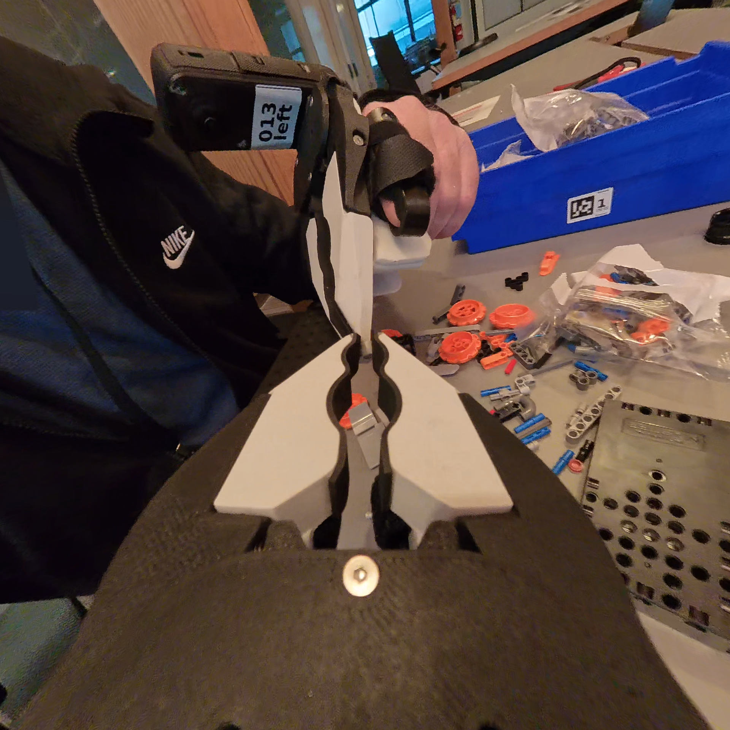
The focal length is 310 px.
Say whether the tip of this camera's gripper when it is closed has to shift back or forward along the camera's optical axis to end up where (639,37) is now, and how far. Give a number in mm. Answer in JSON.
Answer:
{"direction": "forward", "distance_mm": 661}

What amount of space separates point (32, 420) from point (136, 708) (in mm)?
273

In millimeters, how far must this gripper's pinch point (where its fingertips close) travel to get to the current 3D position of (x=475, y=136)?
509

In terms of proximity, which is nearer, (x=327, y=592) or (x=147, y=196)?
(x=327, y=592)

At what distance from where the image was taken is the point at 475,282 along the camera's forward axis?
37.9 cm

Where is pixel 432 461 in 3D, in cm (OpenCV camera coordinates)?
(1.6, 2.3, 7.4)

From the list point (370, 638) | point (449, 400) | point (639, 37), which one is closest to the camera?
point (370, 638)

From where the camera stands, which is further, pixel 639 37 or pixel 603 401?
pixel 639 37

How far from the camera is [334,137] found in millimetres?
163

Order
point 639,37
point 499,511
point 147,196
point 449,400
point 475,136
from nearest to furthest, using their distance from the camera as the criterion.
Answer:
point 499,511, point 449,400, point 147,196, point 475,136, point 639,37

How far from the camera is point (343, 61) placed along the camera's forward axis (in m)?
4.087

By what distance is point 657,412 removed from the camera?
0.181m

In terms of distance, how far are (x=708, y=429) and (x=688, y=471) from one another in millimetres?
29

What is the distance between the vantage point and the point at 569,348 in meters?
0.257

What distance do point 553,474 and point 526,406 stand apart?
0.600 feet

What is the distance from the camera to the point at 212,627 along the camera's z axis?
0.044 metres

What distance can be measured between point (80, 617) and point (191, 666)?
53.0cm

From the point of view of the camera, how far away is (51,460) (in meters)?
0.224

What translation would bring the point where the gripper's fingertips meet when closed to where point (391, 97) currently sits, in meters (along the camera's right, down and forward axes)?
(0.017, -0.165, 0.054)

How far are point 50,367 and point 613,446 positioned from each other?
1.252 ft

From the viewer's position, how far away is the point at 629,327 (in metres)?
0.227

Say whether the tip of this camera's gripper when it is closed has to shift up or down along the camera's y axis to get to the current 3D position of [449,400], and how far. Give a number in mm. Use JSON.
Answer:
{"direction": "down", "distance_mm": 26}

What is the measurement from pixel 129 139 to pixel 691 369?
0.488 m

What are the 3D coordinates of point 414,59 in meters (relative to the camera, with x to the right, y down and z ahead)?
(0.665, -4.131, 4.136)

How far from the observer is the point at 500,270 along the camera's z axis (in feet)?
1.236

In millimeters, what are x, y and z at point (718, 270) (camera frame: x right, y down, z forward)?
(300, -80, 260)

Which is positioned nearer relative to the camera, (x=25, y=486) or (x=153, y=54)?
(x=153, y=54)
